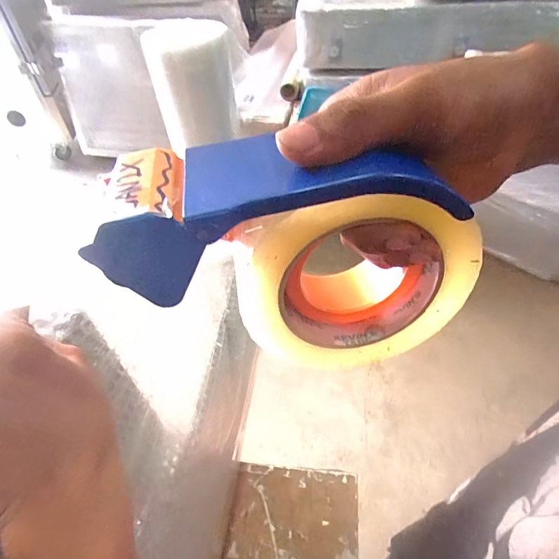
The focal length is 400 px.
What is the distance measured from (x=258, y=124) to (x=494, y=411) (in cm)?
174.1

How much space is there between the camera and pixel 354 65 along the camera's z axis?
2.247 m

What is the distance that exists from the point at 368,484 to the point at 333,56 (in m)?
2.084

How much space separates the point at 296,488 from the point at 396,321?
528 mm

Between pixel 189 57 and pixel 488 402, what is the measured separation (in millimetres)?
1702

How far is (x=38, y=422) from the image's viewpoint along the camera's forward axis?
0.609 ft

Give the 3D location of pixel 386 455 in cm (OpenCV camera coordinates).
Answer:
(37.4, 61.4, 137.8)

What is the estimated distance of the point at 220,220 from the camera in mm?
141

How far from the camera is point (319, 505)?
0.619 metres

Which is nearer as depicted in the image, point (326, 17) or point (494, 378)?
point (494, 378)

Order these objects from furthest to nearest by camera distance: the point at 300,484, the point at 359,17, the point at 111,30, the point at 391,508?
1. the point at 111,30
2. the point at 359,17
3. the point at 391,508
4. the point at 300,484

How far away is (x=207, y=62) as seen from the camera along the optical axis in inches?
57.97

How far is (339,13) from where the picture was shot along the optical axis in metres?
1.873

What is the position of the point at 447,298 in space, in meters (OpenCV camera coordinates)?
(0.084, 0.009, 0.198)

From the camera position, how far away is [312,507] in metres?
0.618

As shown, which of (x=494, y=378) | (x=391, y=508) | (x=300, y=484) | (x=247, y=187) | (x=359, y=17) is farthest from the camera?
(x=359, y=17)

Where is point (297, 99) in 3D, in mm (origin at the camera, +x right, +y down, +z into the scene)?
(102, -1030, 2260)

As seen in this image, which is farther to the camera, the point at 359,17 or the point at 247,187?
the point at 359,17

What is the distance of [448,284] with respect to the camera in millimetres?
192

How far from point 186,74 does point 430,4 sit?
1191mm

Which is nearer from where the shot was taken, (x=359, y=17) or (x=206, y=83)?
(x=206, y=83)

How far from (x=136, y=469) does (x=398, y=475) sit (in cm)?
124.6

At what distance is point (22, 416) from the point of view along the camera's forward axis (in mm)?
181
